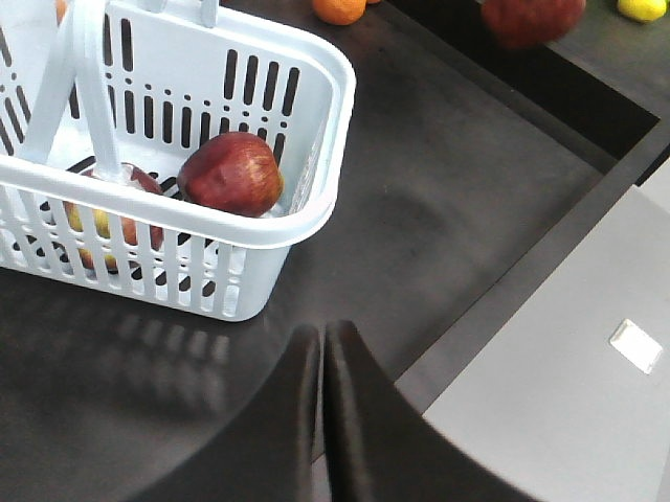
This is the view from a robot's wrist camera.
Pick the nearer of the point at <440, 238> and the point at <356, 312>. the point at <356, 312>
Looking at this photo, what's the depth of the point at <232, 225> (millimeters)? about 264 mm
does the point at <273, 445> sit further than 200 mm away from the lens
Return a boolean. false
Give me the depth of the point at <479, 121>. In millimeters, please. about 635 mm
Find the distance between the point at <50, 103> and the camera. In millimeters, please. about 245 mm
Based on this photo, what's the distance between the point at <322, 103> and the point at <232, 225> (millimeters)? about 160 mm
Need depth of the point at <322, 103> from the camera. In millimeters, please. about 386 mm
